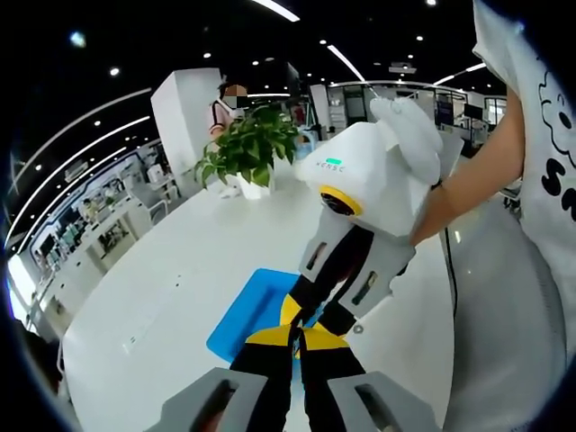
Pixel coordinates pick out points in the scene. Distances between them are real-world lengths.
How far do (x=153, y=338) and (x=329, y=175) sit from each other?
0.465m

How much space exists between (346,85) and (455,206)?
614.7 cm

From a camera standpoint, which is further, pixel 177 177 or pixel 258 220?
pixel 177 177

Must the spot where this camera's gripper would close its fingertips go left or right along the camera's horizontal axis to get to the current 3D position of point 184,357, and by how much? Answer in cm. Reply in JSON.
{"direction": "left", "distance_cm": 21.2}

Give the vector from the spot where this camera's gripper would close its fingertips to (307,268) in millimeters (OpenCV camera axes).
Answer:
(5, -27, 48)

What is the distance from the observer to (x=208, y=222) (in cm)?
66.3

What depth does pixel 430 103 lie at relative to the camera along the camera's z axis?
11.943ft

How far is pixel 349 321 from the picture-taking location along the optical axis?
0.426 ft

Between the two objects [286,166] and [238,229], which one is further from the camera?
[286,166]

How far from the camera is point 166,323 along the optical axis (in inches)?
12.34

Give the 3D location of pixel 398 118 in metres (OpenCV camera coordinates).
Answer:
(0.053, -0.061, 0.077)

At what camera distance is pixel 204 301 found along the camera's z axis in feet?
1.176

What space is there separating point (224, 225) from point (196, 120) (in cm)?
263.5

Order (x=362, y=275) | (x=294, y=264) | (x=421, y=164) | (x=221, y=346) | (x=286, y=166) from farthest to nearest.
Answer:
(x=286, y=166) → (x=294, y=264) → (x=221, y=346) → (x=362, y=275) → (x=421, y=164)

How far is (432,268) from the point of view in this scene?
30.3 cm

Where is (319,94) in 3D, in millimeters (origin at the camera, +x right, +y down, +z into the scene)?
(629, -4168, 4583)

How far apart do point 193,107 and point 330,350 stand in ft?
10.454

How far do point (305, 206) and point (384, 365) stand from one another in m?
0.494

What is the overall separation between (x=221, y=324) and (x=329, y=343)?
222 millimetres

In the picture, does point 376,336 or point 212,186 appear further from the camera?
point 212,186

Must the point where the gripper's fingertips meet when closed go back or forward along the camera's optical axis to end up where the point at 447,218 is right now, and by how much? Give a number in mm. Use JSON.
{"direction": "forward", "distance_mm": 21}

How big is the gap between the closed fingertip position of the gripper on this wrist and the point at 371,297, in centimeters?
5.1

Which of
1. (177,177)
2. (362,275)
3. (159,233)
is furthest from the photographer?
(177,177)

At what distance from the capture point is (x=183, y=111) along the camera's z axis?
194.7 cm

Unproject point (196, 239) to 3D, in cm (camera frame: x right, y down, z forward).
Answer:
(-34.4, 2.5, 57.9)

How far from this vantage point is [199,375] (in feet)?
0.718

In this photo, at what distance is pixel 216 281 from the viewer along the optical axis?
1.326ft
